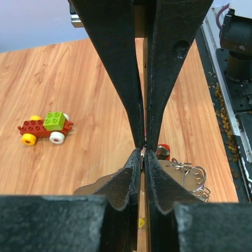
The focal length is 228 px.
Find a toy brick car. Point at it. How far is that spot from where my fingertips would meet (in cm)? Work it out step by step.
Where the fingertips would meet: pixel (143, 154), depth ≈ 14.9 cm
Toy brick car: pixel (46, 128), depth ≈ 44.6 cm
Ahead = object depth - fingertip depth = 44.6 - 14.9 = 29.7 cm
Right of the fingertips ≈ -19.2 cm
Down from the fingertips ≈ -1.7 cm
Total distance = √(ahead² + right² + down²) = √(29.7² + (-19.2)² + (-1.7)²) = 35.4 cm
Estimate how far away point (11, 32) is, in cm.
73.8
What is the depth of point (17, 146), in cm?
47.9
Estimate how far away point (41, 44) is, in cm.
77.6
